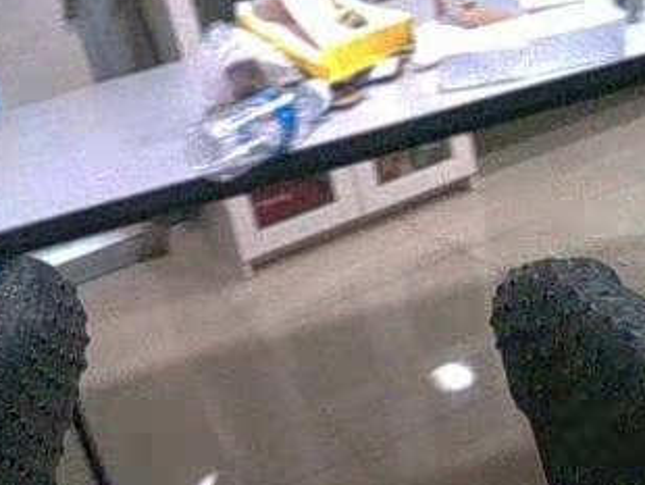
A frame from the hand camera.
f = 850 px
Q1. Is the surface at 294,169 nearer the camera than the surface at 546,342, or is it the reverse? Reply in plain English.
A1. Of the surface at 294,169 and the surface at 546,342, the lower depth value goes to the surface at 546,342.

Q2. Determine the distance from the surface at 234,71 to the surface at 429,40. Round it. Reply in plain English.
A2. Between the surface at 234,71 and the surface at 429,40, the distance is 19 cm.

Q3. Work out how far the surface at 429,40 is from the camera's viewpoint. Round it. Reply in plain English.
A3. Relative to the camera, the surface at 429,40 sits at a depth of 79 cm.

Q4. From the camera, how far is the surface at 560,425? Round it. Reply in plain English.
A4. In camera coordinates, the surface at 560,425 has a depth of 9 cm.

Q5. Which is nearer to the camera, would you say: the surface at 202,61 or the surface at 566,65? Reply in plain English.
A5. For the surface at 202,61 versus the surface at 566,65, closer to the camera is the surface at 566,65.

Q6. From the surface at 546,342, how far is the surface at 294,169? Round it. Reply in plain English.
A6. Going straight from the surface at 546,342 to the surface at 294,169 covers 55 cm.

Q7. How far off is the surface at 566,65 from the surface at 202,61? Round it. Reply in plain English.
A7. The surface at 202,61 and the surface at 566,65 are 35 cm apart.

